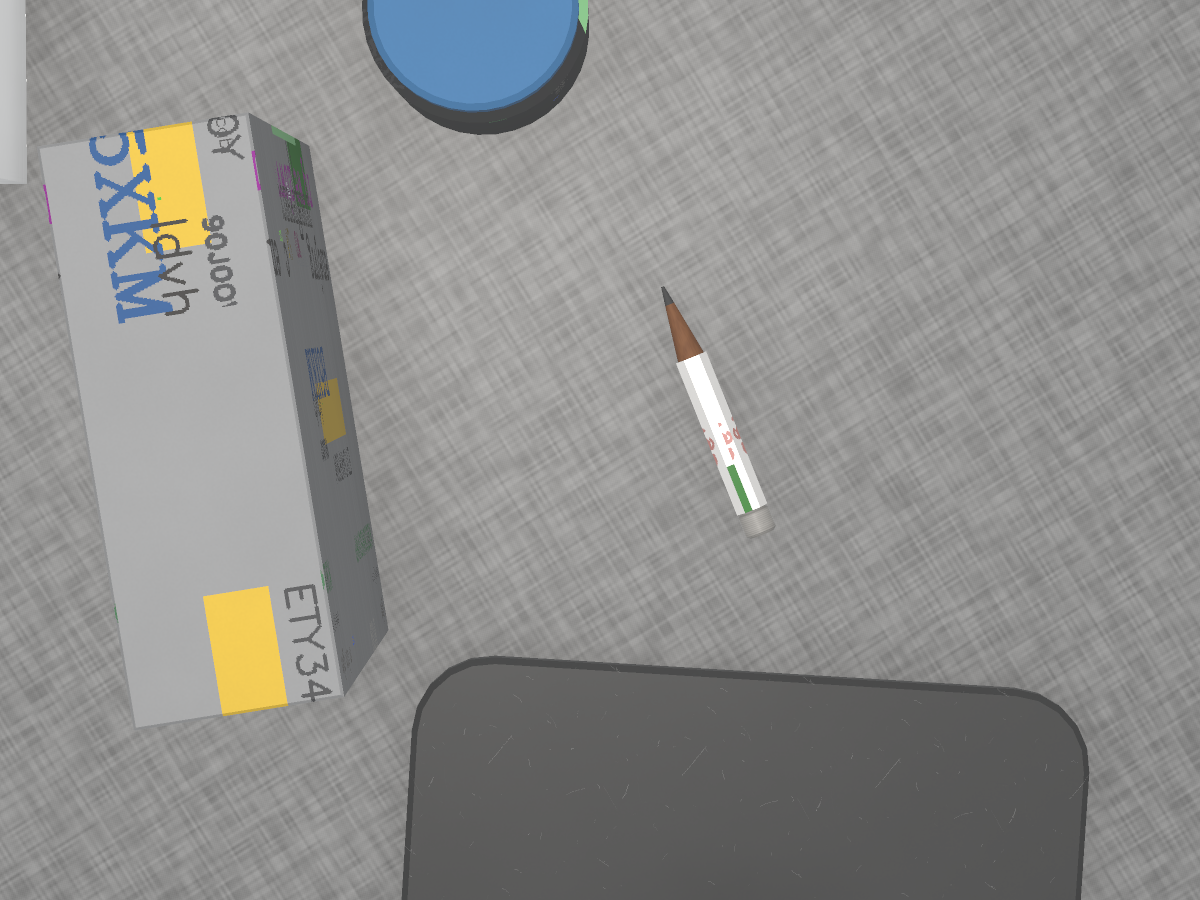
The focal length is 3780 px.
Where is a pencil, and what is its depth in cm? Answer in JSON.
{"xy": [719, 427], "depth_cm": 122.0}
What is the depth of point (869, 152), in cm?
122.7
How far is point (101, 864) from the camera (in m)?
1.236
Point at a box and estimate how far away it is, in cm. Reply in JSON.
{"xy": [215, 416], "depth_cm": 101.7}
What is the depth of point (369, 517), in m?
1.228
